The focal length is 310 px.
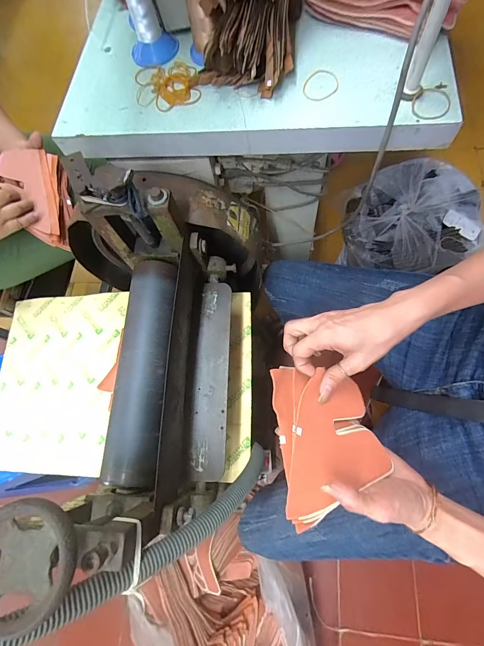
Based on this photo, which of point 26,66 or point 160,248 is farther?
point 26,66

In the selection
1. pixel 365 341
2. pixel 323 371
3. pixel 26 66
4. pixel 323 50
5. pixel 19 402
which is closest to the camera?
pixel 365 341

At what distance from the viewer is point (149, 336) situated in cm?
42.2

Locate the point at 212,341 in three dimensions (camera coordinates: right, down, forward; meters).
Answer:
(-0.047, 0.030, 0.485)

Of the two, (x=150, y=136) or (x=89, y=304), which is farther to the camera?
(x=89, y=304)

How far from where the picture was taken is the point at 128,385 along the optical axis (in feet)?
1.312

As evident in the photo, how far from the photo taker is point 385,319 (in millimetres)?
322

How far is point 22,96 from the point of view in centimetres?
160.6

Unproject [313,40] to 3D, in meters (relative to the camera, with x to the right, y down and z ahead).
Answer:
(0.104, -0.409, 0.451)

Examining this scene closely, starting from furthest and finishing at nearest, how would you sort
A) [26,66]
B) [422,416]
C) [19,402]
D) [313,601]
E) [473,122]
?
[26,66], [473,122], [313,601], [19,402], [422,416]

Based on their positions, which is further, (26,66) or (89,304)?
(26,66)

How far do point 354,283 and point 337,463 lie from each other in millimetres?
318

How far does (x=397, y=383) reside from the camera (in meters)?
0.460

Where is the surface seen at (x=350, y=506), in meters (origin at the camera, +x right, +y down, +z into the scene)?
(0.094, 0.158, 0.267)

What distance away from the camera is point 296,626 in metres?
0.627

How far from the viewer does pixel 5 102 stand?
5.254 feet

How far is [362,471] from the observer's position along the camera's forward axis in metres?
0.312

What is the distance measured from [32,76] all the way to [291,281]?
1.864m

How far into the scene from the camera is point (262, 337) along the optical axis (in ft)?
3.049

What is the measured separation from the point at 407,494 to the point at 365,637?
831mm

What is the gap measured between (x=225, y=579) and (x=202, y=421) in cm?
54.3

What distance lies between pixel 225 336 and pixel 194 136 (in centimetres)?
28.1

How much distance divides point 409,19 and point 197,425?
2.017 feet
